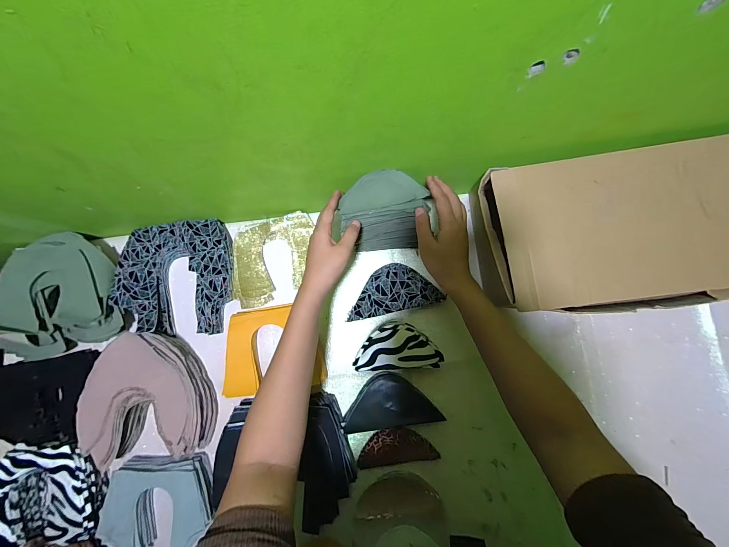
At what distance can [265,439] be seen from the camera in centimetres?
32.6

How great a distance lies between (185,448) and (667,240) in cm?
71.6

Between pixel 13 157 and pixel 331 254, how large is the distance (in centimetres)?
34.5

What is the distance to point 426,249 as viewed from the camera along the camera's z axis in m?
0.385

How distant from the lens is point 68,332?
0.487 metres

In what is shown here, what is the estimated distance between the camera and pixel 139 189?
1.320ft

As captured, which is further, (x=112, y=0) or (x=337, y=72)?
(x=337, y=72)

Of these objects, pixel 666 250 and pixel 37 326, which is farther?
pixel 37 326

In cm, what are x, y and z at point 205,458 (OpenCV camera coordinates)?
(-25.0, 28.9, 48.0)

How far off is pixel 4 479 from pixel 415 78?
0.754 m

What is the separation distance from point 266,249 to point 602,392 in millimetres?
573

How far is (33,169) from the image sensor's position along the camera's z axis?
0.342 meters

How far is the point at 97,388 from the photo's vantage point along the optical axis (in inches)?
18.17

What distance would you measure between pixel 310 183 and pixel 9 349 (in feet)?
1.771

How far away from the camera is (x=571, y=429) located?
0.306 m

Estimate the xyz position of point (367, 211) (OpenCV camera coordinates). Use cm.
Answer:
(0.3, -8.6, 42.6)

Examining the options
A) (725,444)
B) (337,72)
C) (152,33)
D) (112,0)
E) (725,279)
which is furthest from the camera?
(725,444)

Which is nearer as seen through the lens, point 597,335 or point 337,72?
point 337,72

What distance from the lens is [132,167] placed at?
360 mm

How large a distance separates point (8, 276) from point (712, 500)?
3.563ft

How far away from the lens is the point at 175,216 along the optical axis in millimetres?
514

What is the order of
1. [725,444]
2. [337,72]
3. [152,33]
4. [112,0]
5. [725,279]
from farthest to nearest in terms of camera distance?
1. [725,444]
2. [725,279]
3. [337,72]
4. [152,33]
5. [112,0]

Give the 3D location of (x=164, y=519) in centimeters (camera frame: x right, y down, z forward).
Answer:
(-31.8, 39.1, 48.8)
